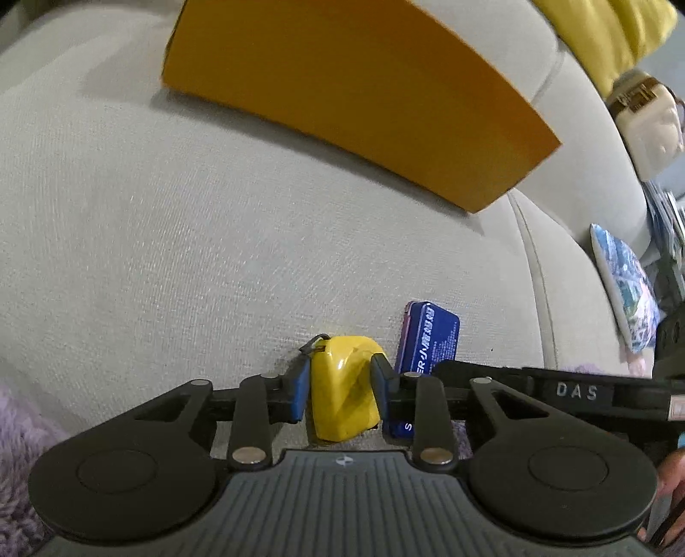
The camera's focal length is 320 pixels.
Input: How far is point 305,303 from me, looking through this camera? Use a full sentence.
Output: Point 305,303 has a depth from the camera of 17.4 centimetres.
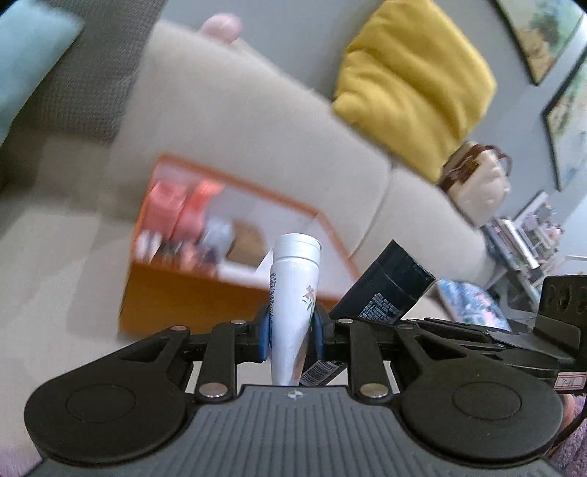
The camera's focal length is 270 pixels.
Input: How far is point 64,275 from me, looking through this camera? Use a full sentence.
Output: Point 64,275 has a depth from the camera of 24.4 centimetres.
